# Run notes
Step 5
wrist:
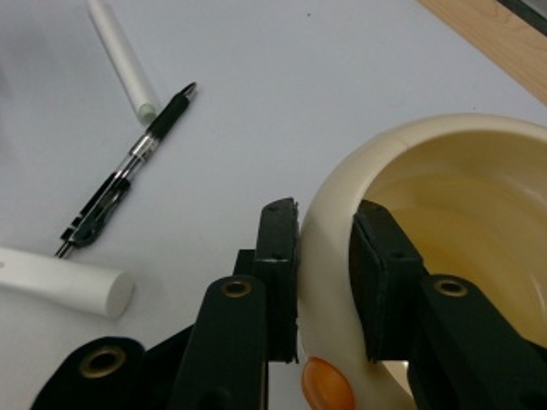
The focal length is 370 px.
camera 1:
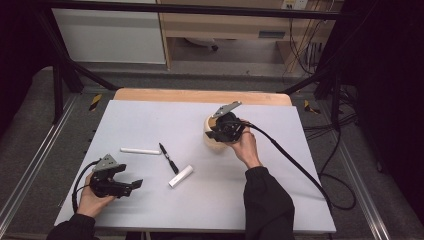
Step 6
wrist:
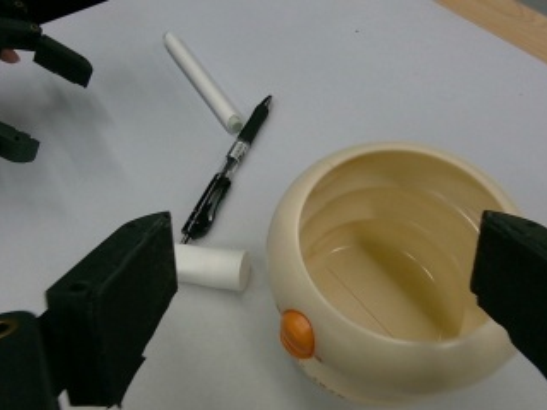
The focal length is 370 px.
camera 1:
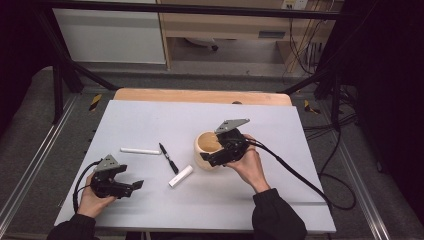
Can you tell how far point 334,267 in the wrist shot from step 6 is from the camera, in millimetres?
about 232 millimetres
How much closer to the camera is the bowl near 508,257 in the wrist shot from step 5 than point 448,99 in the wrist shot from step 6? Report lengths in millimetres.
166 millimetres
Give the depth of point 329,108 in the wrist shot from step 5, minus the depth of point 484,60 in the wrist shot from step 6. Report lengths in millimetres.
-52 millimetres
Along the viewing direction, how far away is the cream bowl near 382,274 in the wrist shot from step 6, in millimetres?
about 227 millimetres
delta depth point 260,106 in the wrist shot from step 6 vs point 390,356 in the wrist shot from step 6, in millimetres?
about 187 millimetres
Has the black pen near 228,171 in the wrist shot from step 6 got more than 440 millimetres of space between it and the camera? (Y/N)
N
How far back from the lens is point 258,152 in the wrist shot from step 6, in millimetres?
about 287 millimetres
